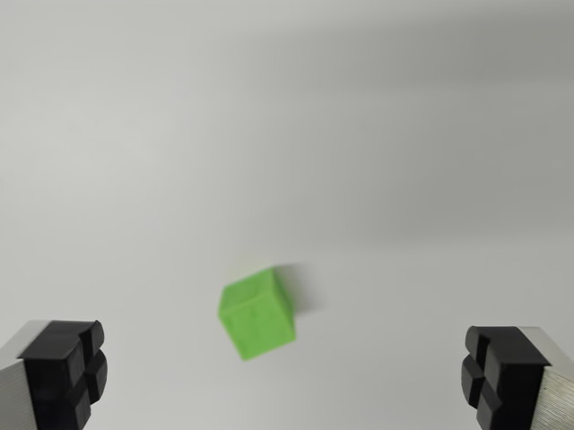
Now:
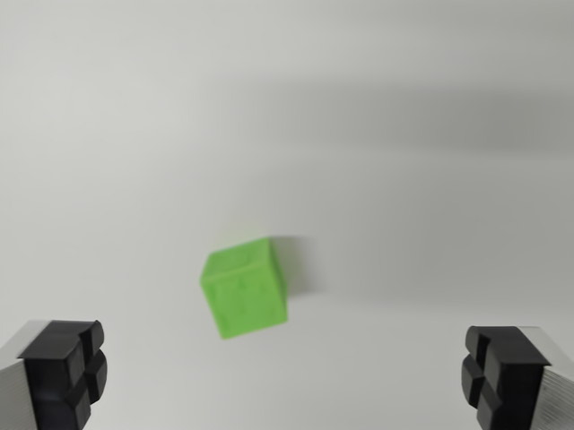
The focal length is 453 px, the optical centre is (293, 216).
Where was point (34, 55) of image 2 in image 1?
[58, 142]
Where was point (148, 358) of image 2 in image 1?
[181, 382]
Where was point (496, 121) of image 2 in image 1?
[455, 146]
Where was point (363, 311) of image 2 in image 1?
[363, 321]
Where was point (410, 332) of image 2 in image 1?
[406, 334]
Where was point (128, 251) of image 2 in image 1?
[154, 293]
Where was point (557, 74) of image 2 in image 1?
[503, 101]
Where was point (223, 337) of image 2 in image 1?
[243, 359]
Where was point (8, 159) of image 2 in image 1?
[45, 228]
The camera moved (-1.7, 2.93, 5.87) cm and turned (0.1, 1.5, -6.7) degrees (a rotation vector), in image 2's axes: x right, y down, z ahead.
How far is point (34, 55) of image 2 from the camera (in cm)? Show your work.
Match in image 1: (58, 142)
Lens distortion: small
Without the rotation = (58, 142) rotated by (-0.1, -1.5, 6.7) degrees = (53, 114)
Disparity in y = 114 - 55 = 59 px
Pixels from centre = 114 - 216 = -102 px
Depth = (focal length · move down - pixels from centre · move ahead) / disparity = (453 · 2.93 - (-102) · 5.87) / 59 = (1327.29 - (-598.74)) / 59 = 1926.03 / 59 = 32.6 cm
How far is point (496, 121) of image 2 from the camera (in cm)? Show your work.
Match in image 1: (455, 146)
Lens distortion: small
Without the rotation = (455, 146) rotated by (-0.1, -1.5, 6.7) degrees = (449, 166)
Disparity in x = 449 - 496 = -47 px
Pixels from centre = 449 - 293 = 156 px
Depth = (focal length · move right - pixels from centre · move ahead) / disparity = (453 · (-1.7) - 156 · 5.87) / (-47) = (-770.1 - 915.72) / (-47) = -1685.82 / (-47) = 35.9 cm
